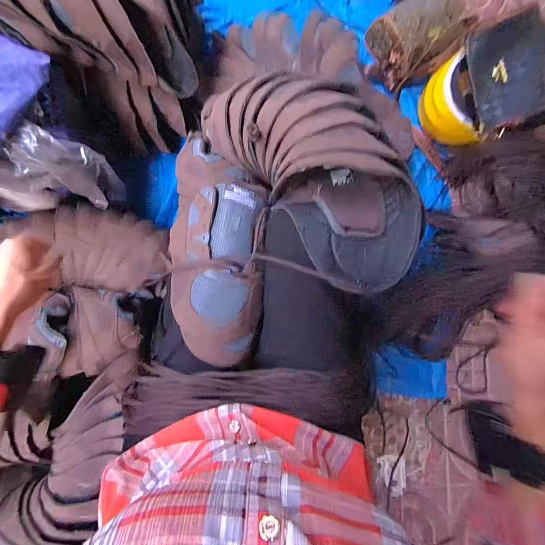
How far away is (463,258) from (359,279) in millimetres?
538

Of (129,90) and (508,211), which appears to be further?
(508,211)

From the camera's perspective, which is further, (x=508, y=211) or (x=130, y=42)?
(x=508, y=211)

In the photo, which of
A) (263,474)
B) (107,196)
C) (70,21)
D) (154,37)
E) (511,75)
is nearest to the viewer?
(263,474)

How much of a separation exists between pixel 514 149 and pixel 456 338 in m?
0.465

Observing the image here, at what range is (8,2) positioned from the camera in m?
0.452

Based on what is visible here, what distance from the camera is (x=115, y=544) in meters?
0.189

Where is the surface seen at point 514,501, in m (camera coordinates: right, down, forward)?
(0.240, 0.227, 0.327)

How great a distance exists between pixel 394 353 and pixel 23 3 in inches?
37.92

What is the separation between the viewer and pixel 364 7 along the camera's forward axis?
91.6cm

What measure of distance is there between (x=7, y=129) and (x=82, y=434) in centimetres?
53.3

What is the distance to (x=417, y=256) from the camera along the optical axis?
878 mm

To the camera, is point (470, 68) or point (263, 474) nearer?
point (263, 474)

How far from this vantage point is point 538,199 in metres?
0.765

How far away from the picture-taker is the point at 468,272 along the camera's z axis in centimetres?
79.8

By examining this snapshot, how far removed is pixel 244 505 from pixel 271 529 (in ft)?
0.075

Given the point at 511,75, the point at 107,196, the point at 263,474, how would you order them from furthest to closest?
the point at 511,75 → the point at 107,196 → the point at 263,474

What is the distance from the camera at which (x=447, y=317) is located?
2.727 feet

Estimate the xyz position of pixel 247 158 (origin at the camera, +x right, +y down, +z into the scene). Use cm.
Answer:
(-3.9, -17.6, 51.3)

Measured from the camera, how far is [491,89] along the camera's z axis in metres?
0.742

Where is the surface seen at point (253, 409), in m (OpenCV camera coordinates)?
(-0.022, 0.154, 0.373)

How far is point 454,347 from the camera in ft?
2.784

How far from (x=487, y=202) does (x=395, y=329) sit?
0.392 m
